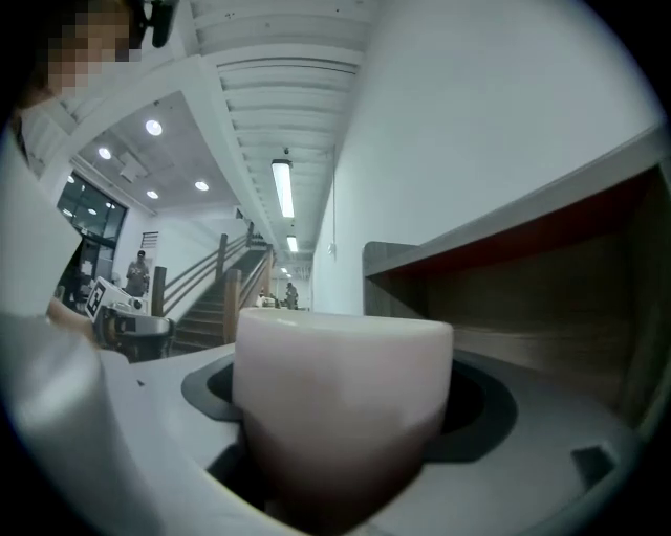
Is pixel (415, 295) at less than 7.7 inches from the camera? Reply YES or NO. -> NO
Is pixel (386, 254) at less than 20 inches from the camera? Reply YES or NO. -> YES
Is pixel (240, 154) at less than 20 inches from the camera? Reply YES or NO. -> NO
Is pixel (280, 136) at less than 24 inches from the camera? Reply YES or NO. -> NO
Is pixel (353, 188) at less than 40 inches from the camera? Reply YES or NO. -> YES
